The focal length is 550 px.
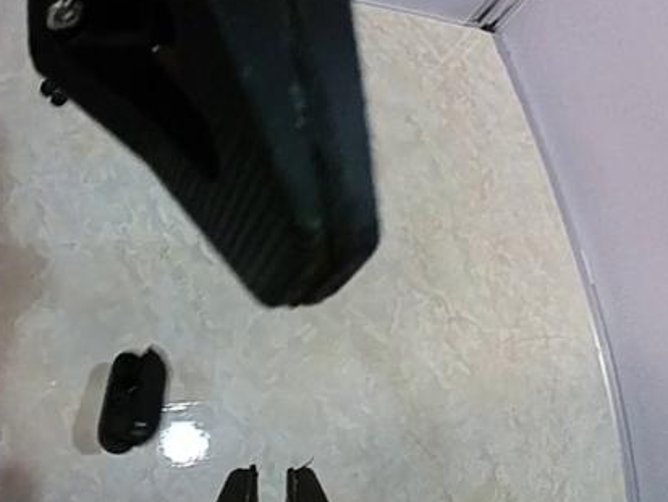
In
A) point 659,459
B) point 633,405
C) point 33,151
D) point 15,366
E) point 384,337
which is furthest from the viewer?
point 633,405

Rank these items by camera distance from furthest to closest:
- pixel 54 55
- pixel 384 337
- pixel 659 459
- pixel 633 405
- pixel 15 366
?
pixel 633 405, pixel 659 459, pixel 384 337, pixel 15 366, pixel 54 55

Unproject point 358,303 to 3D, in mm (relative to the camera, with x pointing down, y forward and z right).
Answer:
(45, 473, 21)

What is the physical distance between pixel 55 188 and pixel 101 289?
0.090m

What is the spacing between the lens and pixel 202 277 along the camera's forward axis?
0.420m

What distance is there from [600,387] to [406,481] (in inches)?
11.05

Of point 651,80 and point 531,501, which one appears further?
point 651,80

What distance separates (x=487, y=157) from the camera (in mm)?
618

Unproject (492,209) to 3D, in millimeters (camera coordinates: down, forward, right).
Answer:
(-43, 588, 174)

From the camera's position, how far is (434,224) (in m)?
0.544

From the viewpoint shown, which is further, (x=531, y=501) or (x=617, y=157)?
(x=617, y=157)

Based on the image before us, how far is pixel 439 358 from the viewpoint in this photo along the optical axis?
0.489 m

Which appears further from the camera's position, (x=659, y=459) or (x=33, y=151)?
(x=659, y=459)

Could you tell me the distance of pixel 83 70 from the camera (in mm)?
81

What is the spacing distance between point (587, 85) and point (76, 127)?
0.590 meters

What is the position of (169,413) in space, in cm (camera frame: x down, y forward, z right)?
(11.8, 37.2, -11.5)

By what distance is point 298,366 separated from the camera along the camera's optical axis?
0.429m

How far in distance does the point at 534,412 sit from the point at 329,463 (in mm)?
229

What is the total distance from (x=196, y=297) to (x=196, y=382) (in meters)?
0.066

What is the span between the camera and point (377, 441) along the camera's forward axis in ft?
1.428

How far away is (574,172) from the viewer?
662 mm

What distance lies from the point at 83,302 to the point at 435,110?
429mm

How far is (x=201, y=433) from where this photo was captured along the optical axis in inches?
14.85
